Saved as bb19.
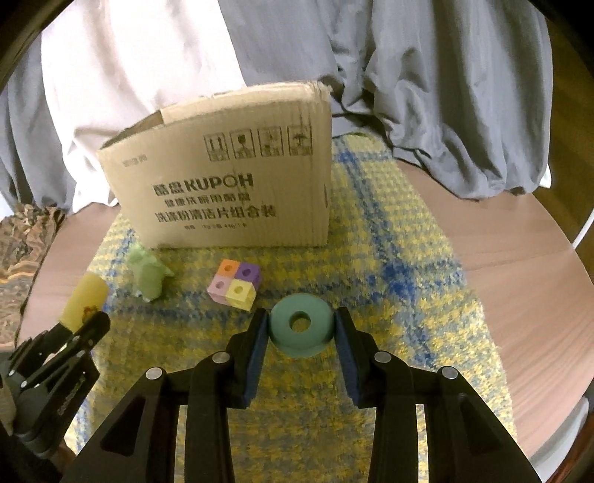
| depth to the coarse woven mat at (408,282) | 8.1 inches |
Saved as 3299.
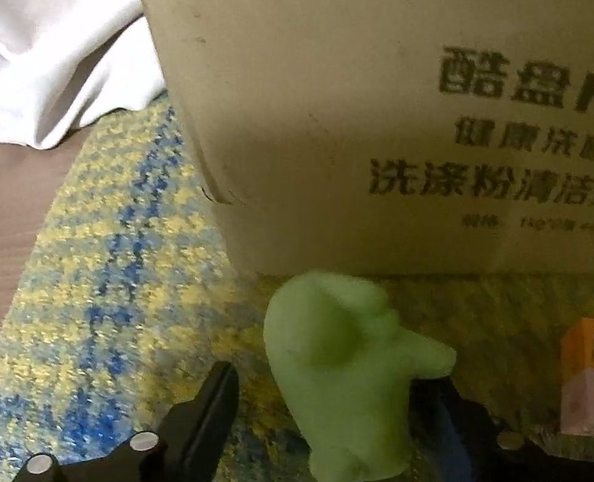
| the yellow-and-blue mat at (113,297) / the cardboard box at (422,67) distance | 6.0 inches |
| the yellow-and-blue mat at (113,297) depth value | 6.3 inches |
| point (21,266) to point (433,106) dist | 9.0 inches |
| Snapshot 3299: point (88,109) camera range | 10.7 inches |
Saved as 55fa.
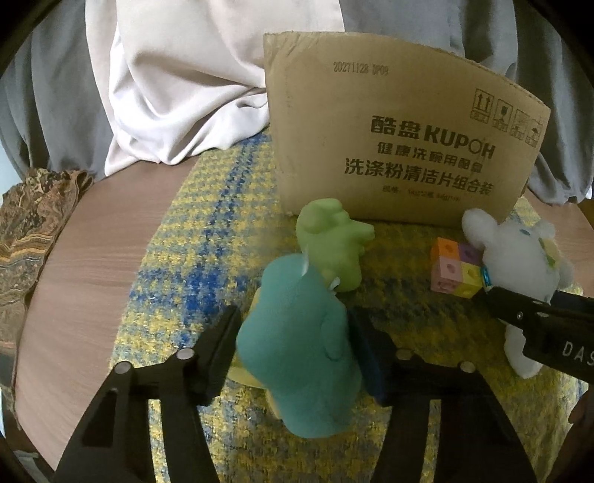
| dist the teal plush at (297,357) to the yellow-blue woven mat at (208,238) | 6.0 inches |
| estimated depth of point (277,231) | 7.6 inches |
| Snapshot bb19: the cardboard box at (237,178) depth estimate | 6.9 inches |
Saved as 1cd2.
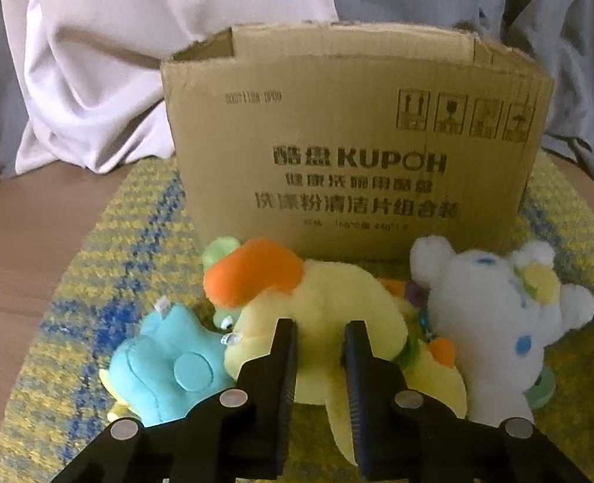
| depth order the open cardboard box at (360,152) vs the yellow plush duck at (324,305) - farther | The open cardboard box |
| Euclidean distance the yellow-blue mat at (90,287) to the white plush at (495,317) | 11.4 inches |
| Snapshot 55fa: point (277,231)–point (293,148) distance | 2.9 inches |
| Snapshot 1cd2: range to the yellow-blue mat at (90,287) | 10.4 inches |
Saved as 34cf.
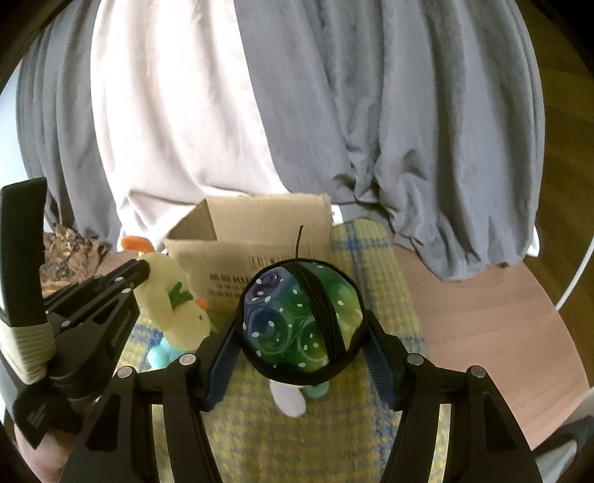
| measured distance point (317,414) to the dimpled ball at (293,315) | 8.8 inches |
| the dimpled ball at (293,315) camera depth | 3.4 inches |
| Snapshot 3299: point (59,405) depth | 5.0 inches |
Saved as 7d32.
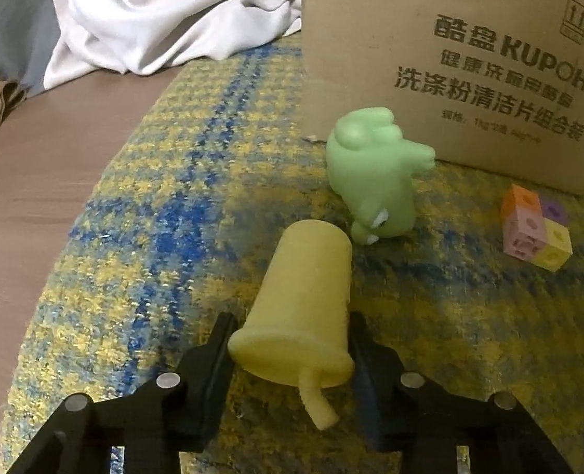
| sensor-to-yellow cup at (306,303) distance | 3.8 inches |
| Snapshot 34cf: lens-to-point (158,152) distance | 15.4 inches |
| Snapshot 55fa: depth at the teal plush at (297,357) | 3.0 inches |
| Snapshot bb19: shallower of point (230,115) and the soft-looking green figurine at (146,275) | Point (230,115) |
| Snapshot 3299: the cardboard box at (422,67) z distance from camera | 3.0 inches |
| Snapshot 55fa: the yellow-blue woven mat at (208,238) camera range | 7.7 inches |
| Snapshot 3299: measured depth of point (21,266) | 7.3 inches |
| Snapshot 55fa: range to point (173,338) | 5.4 inches |
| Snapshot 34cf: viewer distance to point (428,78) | 12.2 inches |
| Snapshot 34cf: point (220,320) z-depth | 14.0 inches |
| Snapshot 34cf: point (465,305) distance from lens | 13.3 inches |
